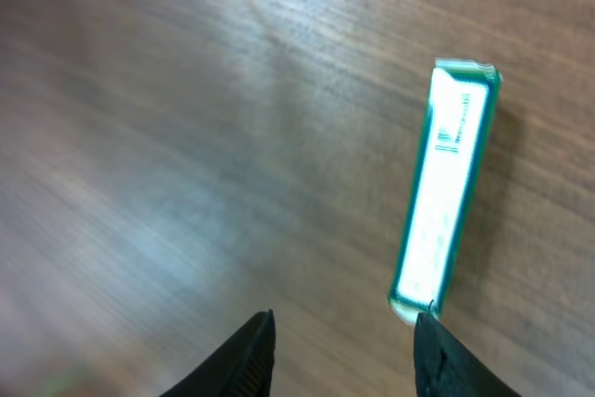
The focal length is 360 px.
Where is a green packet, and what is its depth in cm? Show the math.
Pixel: (465, 81)
Edge pixels: (412, 186), (471, 198)
Span in pixels = sqrt((471 - 412)^2 + (198 - 186)^2) = 60 px
Actual span: about 2.2 cm
Depth = focal length * actual span / span in pixels = 360 * 2.2 / 60 = 13.2 cm
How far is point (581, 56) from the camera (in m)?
0.15
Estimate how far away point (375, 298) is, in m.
0.18
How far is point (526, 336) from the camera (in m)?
0.16
